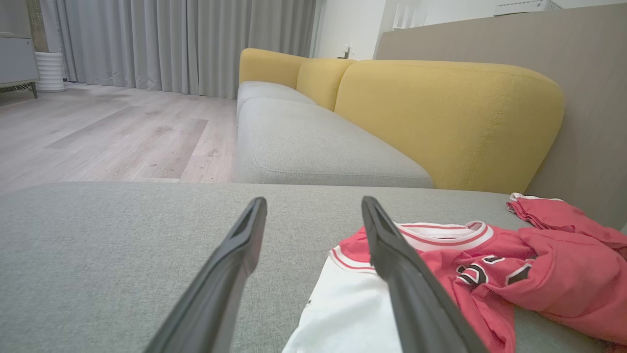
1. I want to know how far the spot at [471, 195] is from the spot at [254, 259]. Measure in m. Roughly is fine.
about 0.6 m
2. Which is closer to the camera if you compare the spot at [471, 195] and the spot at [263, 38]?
the spot at [471, 195]
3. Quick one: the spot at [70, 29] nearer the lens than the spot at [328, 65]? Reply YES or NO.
NO
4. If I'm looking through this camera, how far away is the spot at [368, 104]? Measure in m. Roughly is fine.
about 1.2 m
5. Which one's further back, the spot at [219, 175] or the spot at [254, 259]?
the spot at [219, 175]
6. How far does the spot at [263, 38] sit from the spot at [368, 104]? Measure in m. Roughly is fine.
about 2.7 m
